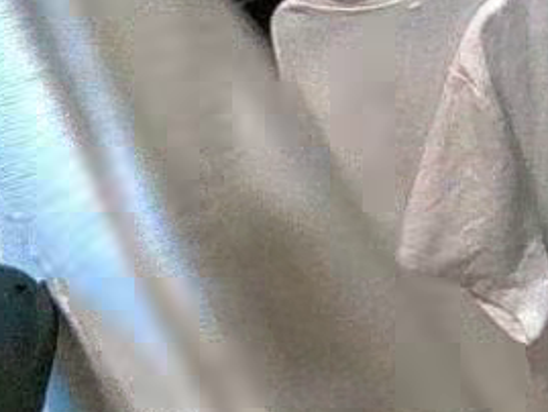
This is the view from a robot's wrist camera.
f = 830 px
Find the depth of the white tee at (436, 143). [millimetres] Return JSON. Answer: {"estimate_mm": 561}
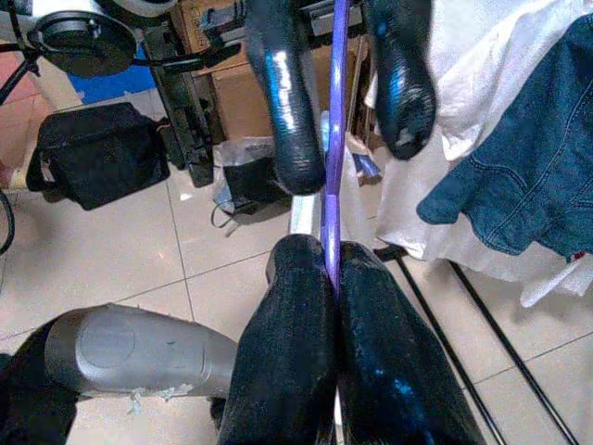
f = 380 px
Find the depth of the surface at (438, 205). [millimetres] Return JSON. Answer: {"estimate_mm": 572}
